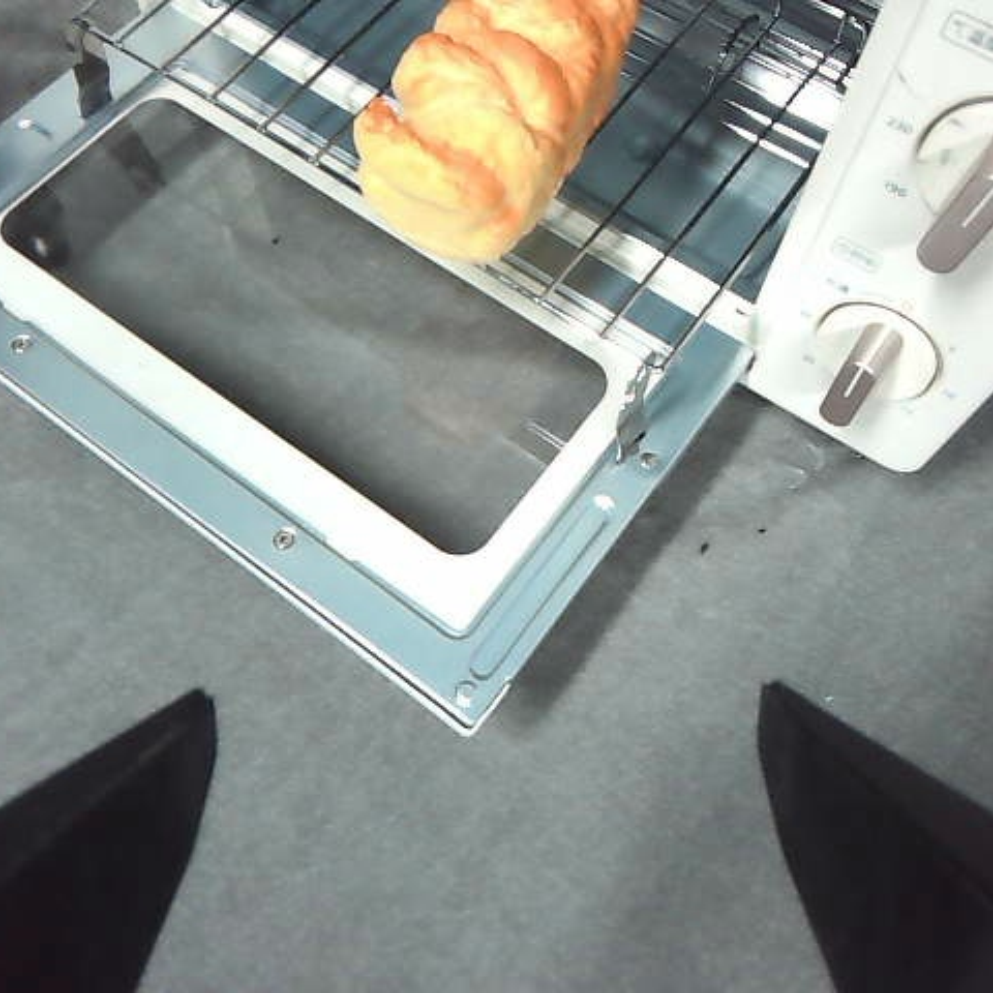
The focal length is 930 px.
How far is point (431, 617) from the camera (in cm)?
28.9
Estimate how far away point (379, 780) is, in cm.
30.5
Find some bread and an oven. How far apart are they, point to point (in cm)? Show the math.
Bread: at (503, 92), depth ~ 26.0 cm
Oven: at (830, 207), depth ~ 24.9 cm
Offset across the image ~ 9.4 cm
Depth offset = 26.0 - 24.9 = 1.1 cm
Straight-line distance = sqrt(offset across the image**2 + depth offset**2) = sqrt(9.4**2 + 1.1**2) = 9.5 cm
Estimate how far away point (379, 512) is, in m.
0.303
